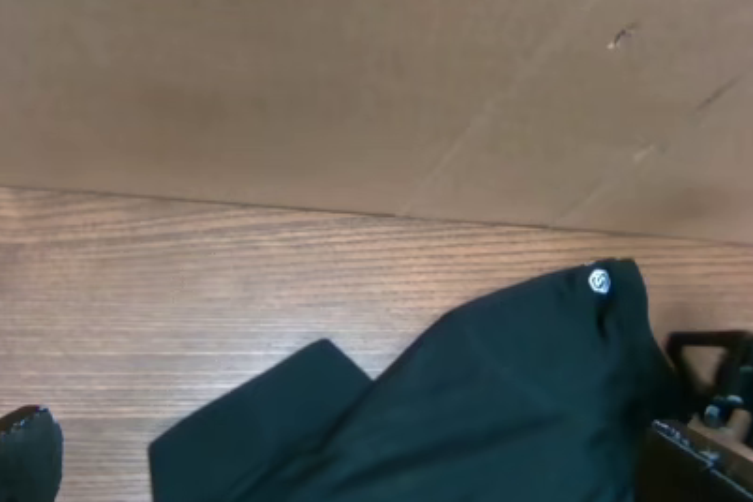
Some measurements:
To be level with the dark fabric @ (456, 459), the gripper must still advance 9.8 inches.
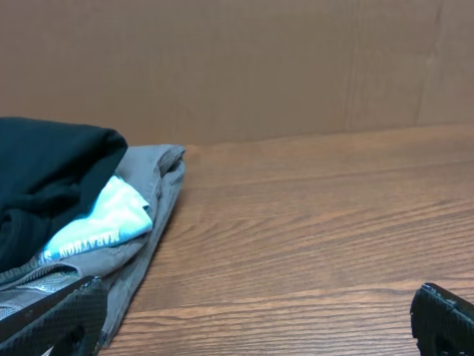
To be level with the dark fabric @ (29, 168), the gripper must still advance 7.4 inches.
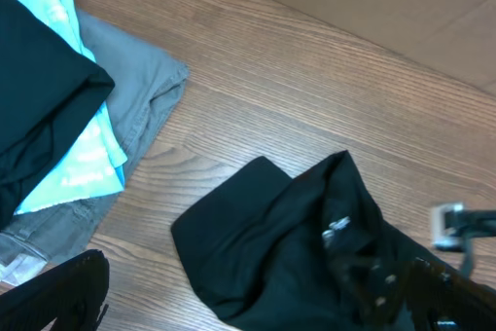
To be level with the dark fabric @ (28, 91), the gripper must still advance 6.9 inches.
